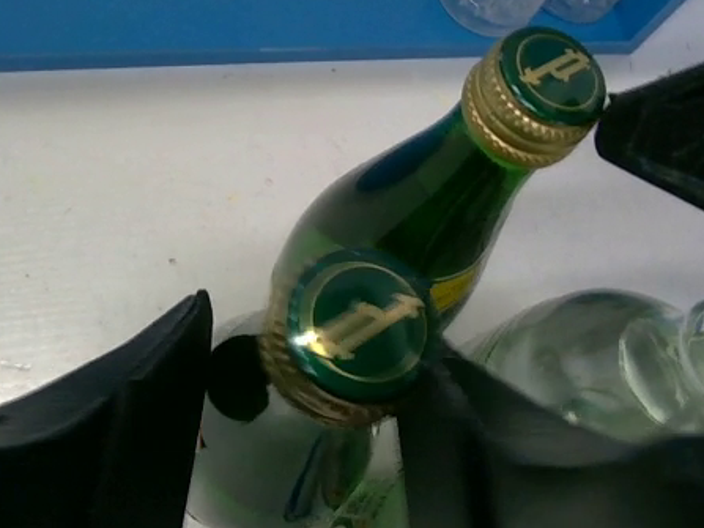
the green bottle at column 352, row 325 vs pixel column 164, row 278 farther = Pixel column 164, row 278
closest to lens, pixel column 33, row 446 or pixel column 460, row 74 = Pixel column 33, row 446
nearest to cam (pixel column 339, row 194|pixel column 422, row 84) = Pixel column 339, row 194
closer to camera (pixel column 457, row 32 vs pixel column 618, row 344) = Pixel column 618, row 344
